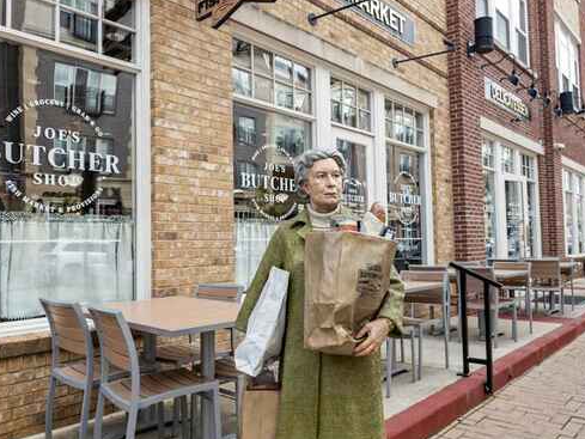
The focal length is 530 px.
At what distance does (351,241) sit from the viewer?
1720mm

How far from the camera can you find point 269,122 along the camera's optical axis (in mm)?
5542

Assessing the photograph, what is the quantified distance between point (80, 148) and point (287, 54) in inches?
106

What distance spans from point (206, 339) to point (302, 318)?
128 cm

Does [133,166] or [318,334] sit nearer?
[318,334]

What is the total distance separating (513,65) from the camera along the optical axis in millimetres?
10678

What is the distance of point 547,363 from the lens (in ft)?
18.0

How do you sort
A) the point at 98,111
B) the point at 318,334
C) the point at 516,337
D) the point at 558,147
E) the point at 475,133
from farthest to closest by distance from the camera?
the point at 558,147
the point at 475,133
the point at 516,337
the point at 98,111
the point at 318,334

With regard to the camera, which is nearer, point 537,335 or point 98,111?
point 98,111

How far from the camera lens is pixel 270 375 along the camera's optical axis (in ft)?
6.67

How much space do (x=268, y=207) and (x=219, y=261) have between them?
0.97 m

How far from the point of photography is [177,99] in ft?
14.5

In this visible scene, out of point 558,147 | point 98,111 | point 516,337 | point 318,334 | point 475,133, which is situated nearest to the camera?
point 318,334

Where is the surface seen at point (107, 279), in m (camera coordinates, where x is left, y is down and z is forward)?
(1.42, 0.46, 4.12)

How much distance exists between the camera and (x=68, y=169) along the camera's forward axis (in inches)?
153

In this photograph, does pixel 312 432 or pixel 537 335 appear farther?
pixel 537 335

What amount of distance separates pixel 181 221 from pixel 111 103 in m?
1.07

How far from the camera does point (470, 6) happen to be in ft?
29.7

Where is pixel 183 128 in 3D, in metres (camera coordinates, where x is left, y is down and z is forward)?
(0.91, -0.76, 4.46)

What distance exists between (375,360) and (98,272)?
2.75 metres

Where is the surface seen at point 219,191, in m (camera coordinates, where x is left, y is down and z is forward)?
(0.65, -0.24, 4.73)

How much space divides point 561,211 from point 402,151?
6.87 metres

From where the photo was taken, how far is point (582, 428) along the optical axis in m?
3.62
